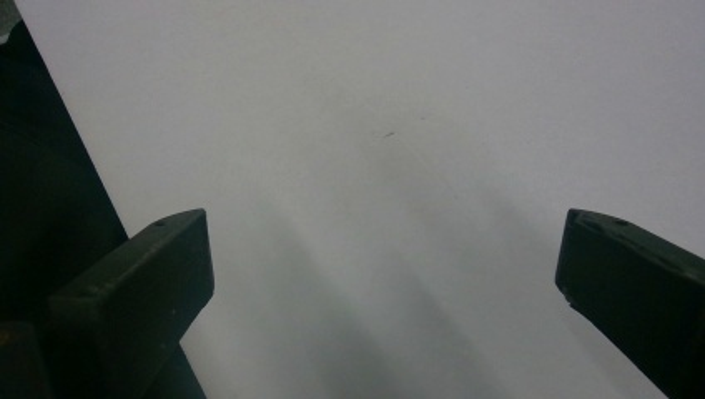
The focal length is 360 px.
nearer the camera? the bare white table seen at column 416, row 167 or the point at column 396, row 59
=> bare white table seen at column 416, row 167
Camera-to-point at column 246, row 100 range (centimetres)?
=> 18.7
i need the depth for the point at column 649, row 110
Give it in centimetres.
=> 17.8
